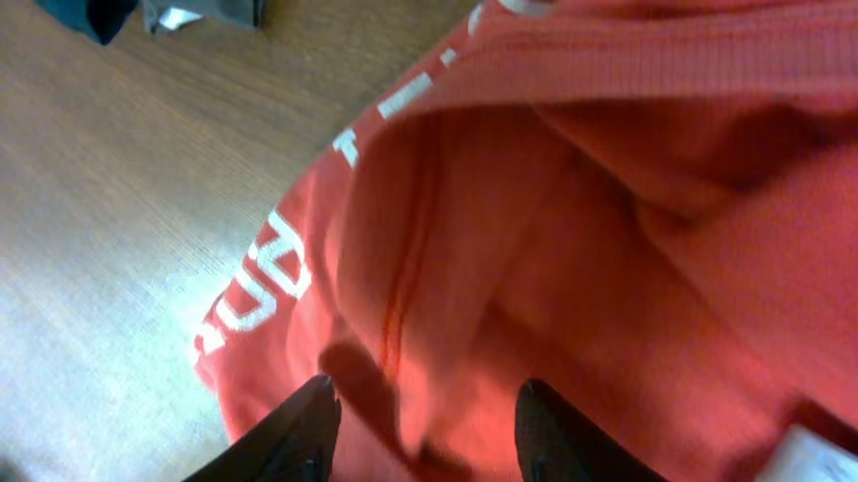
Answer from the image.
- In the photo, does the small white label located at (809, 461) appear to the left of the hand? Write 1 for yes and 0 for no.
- 0
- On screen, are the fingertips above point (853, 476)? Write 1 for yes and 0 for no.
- 1
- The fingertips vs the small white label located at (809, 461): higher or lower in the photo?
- higher
